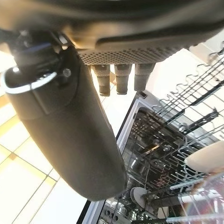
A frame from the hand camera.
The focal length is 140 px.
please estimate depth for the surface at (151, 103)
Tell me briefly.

The camera sees the surface at (151, 103) at a depth of 60.8 cm.

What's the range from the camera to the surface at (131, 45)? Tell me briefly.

The camera sees the surface at (131, 45) at a depth of 5.9 cm.

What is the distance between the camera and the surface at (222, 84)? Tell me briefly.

Along the camera's viewing axis, the surface at (222, 84) is 46.0 cm out.

